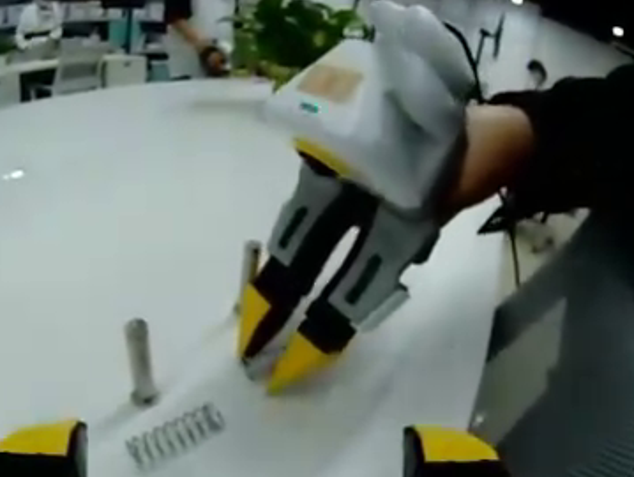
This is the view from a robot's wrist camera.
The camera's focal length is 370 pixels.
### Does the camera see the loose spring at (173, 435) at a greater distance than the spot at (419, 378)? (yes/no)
No

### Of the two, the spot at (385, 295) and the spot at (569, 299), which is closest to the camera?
spot at (385, 295)

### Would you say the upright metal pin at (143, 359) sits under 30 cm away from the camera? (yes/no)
Yes

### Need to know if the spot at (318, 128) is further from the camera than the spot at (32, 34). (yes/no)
No

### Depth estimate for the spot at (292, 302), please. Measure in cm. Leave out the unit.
21.9

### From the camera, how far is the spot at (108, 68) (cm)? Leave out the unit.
269.4

